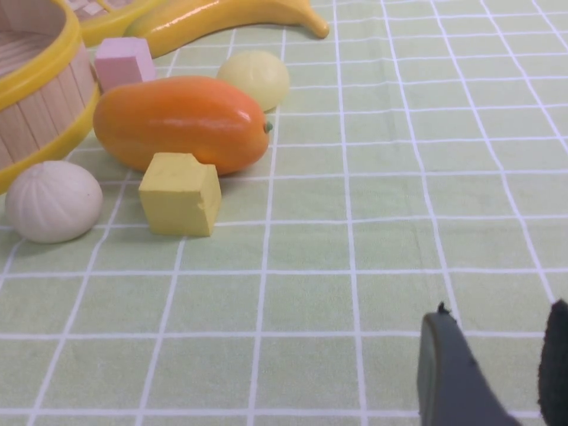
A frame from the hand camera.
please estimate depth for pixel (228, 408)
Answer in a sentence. It's about 0.234 m away.
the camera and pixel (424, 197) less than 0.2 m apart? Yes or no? no
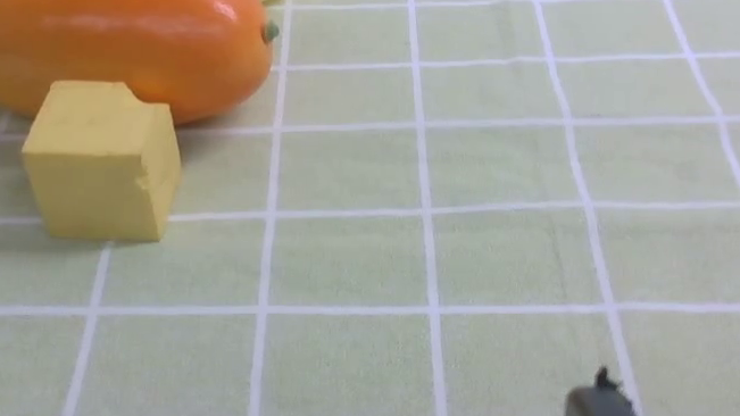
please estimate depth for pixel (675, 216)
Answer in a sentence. It's about 0.314 m away.
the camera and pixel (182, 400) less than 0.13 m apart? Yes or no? no
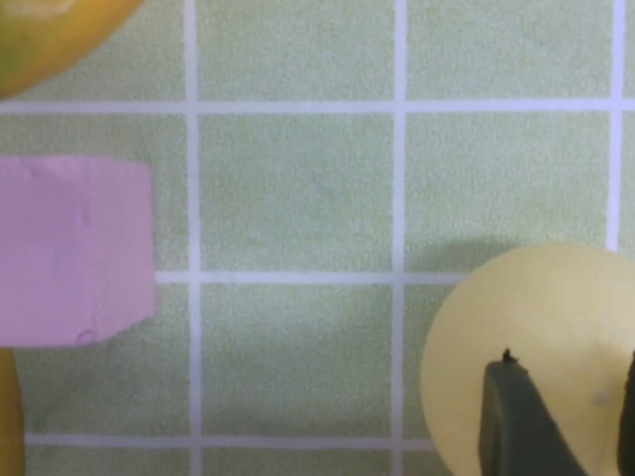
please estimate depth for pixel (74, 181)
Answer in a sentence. It's about 0.122 m away.
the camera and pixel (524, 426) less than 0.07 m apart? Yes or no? no
